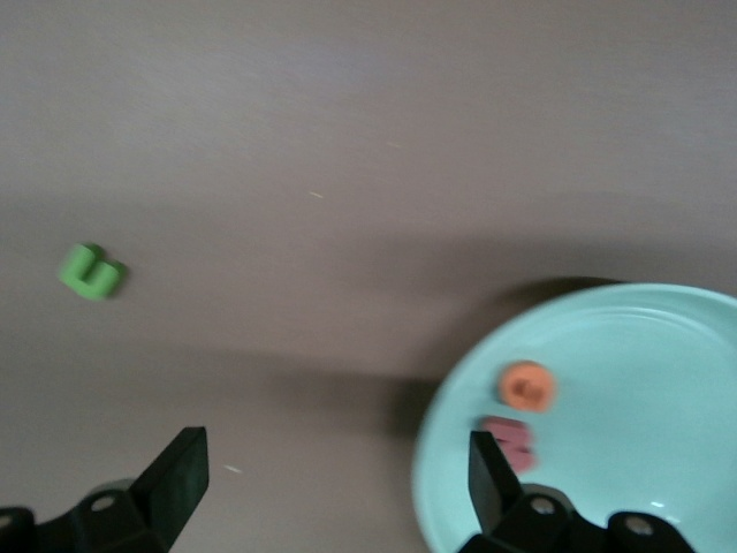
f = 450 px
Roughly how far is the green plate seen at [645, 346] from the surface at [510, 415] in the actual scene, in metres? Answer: 0.074m.
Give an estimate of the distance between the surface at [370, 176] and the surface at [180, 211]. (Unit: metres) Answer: 0.097m.
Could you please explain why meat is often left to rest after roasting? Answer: Resting lets the juices settle back through the meat, so less is lost when it is carved.
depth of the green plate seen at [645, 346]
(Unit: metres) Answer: 0.218m.
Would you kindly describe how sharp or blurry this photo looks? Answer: Slightly blurry and grainy.
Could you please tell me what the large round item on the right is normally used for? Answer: It is a plate, which is normally used for serving or holding food.
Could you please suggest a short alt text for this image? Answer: Black gripper fingers above a grey surface with a small green piece on the left and a teal plate holding an orange piece and a pinkish-red piece.
